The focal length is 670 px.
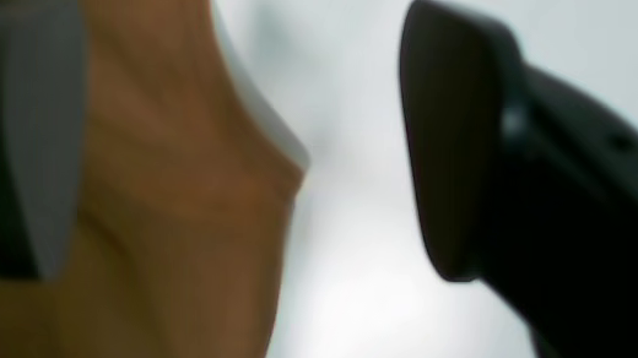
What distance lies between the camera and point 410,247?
0.745ft

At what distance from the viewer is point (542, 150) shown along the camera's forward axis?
8.0 centimetres

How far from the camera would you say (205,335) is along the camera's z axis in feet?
0.770

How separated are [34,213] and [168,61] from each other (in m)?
0.152

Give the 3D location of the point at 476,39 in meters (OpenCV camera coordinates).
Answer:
(0.019, -0.018, 0.085)

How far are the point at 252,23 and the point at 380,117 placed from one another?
5.5cm

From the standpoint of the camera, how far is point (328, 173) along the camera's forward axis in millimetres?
231

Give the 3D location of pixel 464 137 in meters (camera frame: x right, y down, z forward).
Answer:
(0.018, -0.006, 0.089)

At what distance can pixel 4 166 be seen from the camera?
0.077 meters

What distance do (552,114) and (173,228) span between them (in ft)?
0.550

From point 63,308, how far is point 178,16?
112 mm

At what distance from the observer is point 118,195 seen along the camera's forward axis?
227 millimetres

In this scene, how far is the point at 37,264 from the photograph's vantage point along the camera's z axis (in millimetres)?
86

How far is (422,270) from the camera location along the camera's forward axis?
227 millimetres

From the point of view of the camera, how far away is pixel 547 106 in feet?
0.269

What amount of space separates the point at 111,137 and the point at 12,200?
152 mm

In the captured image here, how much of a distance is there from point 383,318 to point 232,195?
6.3 cm

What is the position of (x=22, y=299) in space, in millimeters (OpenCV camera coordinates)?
(-107, 43, 240)
